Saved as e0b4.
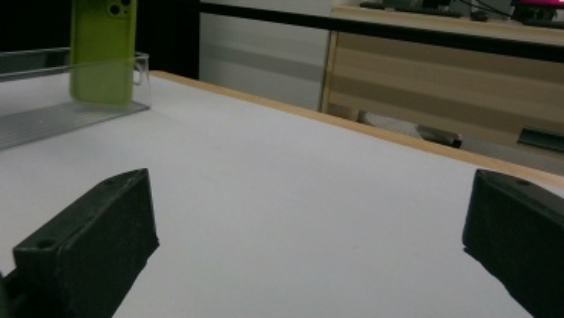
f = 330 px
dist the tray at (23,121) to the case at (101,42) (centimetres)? 15
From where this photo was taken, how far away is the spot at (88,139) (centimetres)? 37
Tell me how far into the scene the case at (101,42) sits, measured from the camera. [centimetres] 43
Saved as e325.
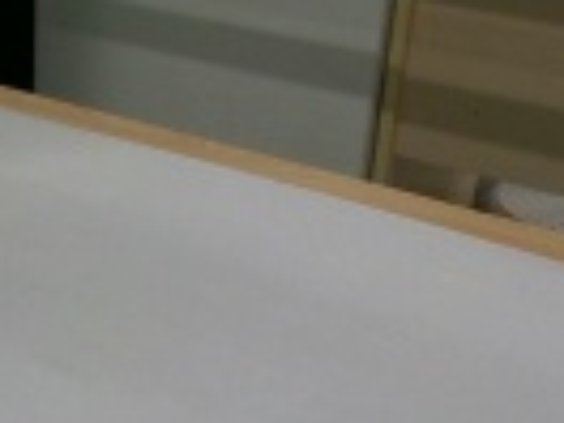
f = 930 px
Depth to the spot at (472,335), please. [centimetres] 36
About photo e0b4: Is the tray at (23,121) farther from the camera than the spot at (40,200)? Yes
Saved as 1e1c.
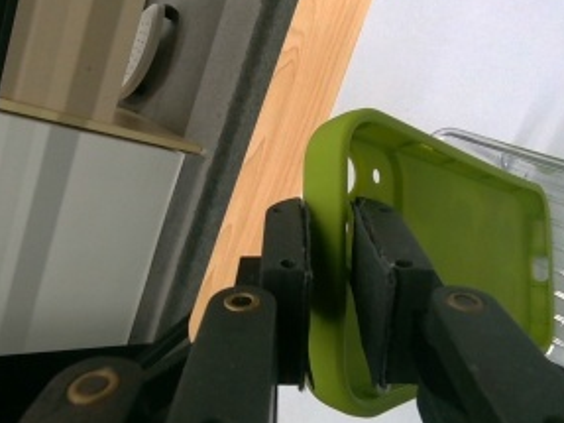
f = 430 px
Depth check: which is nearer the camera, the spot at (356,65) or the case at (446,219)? case at (446,219)
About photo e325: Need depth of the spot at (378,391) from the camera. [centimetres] 32
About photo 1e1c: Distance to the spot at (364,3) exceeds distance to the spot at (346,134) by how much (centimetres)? 23
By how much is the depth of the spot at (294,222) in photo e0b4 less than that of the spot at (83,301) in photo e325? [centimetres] 9
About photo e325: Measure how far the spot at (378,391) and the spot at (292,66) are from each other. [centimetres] 136
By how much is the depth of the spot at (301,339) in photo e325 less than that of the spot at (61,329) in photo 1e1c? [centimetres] 101
